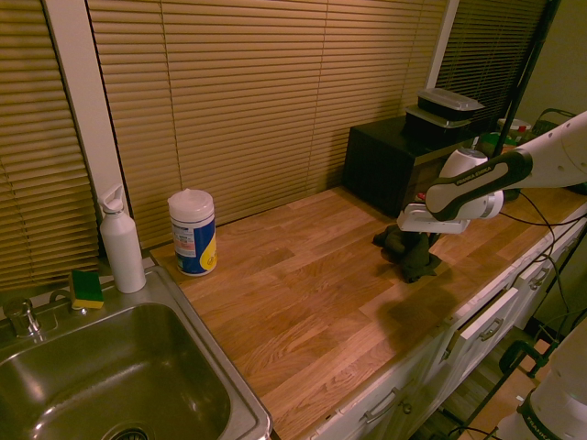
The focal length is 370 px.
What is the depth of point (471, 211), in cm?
80.6
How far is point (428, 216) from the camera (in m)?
0.98
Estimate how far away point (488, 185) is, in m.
0.70
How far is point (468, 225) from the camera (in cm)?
100.9
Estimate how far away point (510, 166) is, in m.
0.66
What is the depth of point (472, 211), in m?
0.81
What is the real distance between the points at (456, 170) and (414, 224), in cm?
18.5
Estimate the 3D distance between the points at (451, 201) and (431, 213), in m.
0.06
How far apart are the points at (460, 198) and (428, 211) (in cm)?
9.0
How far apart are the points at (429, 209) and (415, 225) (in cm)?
16.9
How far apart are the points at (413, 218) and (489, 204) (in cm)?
20.2
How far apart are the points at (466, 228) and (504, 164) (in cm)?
37.9
